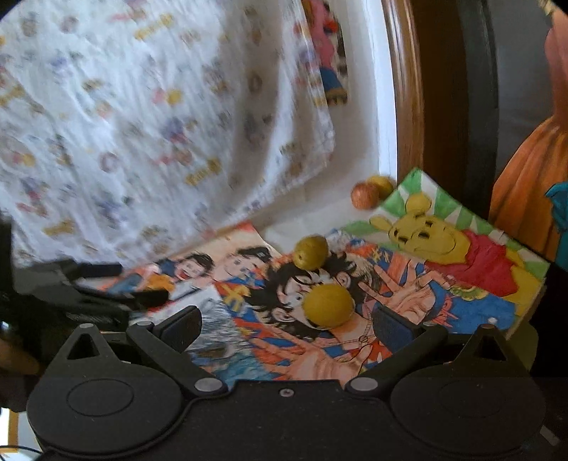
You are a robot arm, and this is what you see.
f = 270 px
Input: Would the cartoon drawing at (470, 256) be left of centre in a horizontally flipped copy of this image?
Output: yes
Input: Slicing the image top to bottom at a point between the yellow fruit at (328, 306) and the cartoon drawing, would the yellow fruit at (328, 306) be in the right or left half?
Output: left
